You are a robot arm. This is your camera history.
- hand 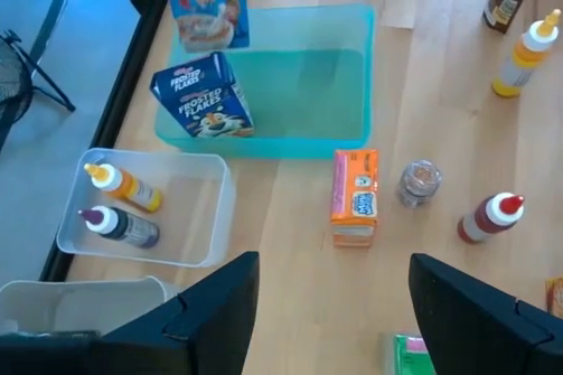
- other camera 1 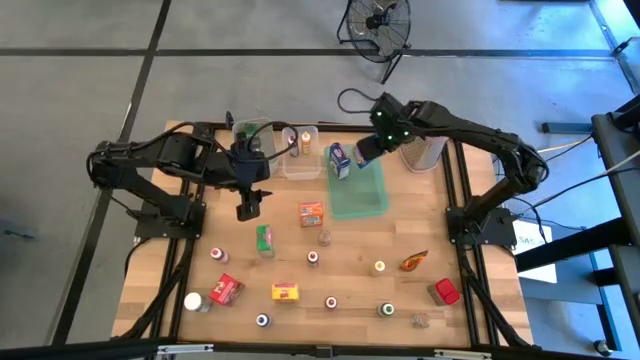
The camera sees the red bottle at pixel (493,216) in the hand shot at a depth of 326 mm.
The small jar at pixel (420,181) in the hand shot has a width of 38 mm.
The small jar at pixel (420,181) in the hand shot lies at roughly 377 mm from the camera.
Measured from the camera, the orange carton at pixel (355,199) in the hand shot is 311 mm away.
